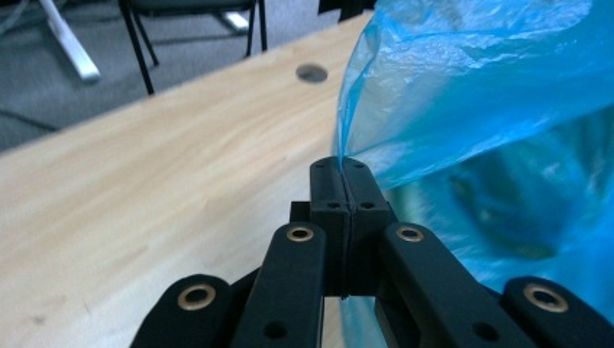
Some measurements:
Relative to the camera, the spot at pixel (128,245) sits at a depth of 12 inches.
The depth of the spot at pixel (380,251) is 3 inches.
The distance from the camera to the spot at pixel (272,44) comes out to 63 inches.
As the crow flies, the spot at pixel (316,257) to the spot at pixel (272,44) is 67 inches.
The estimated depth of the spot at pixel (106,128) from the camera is 15 inches.
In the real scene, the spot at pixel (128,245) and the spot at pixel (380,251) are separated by 12 inches, point to point.
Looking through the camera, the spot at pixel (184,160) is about 14 inches away.
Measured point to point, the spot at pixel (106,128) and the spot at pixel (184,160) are 4 inches apart.
